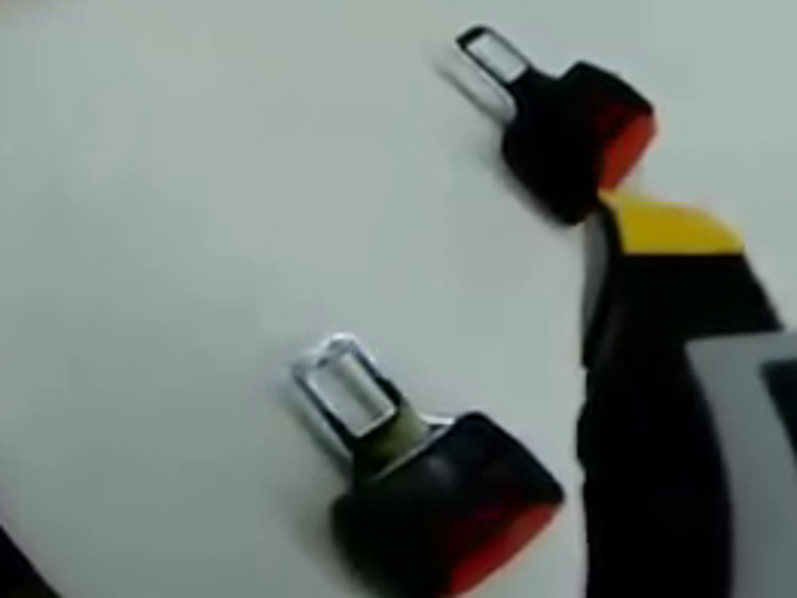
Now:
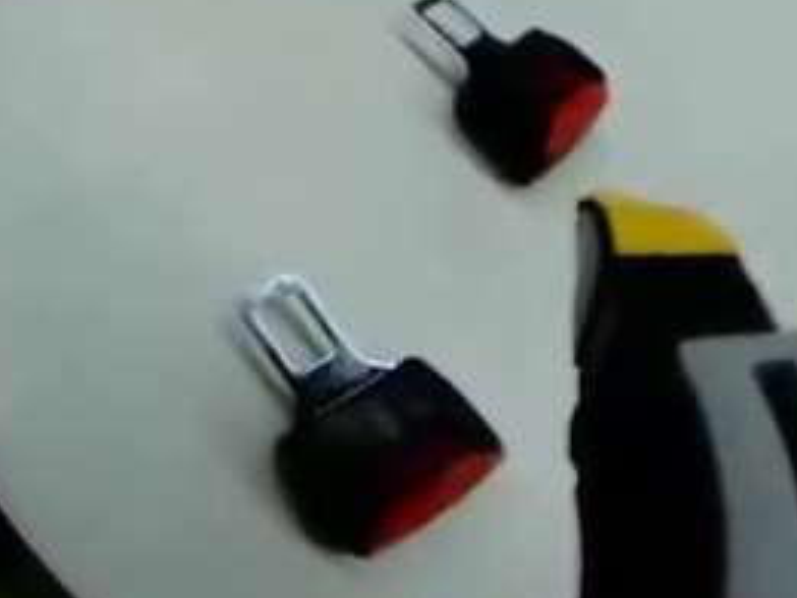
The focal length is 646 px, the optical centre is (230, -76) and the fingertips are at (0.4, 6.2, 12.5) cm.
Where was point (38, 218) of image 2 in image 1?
[69, 269]
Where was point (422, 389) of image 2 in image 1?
[484, 443]
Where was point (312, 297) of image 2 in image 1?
[367, 354]
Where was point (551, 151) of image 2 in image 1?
[602, 188]
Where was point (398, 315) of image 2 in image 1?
[443, 357]
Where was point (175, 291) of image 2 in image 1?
[215, 338]
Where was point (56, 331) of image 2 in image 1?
[95, 393]
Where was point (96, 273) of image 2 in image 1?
[135, 331]
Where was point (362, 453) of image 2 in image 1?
[419, 507]
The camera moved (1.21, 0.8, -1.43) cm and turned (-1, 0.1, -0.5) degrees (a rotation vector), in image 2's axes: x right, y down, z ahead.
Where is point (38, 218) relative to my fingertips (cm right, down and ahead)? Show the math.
Same point in image 1: (69, 269)
Lens distortion: too large to triangulate
Depth by eye ≈ 18.9 cm
Right of the camera ≈ -6.3 cm
Down from the camera ≈ 9.6 cm
From the fingertips = (right, down, depth) - fingertips = (-6.3, 9.6, 18.9) - (0.4, 6.2, 12.5) = (-6.7, 3.4, 6.4) cm
Would the fingertips close on that exact spot? no
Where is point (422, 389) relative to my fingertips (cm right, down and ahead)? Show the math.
Same point in image 1: (484, 443)
Lens distortion: too large to triangulate
Depth by eye ≈ 13.1 cm
Right of the camera ≈ 5.0 cm
Down from the camera ≈ 12.1 cm
From the fingertips = (right, down, depth) - fingertips = (5.0, 12.1, 13.1) - (0.4, 6.2, 12.5) = (4.6, 5.9, 0.6) cm
Would the fingertips close on that exact spot? no
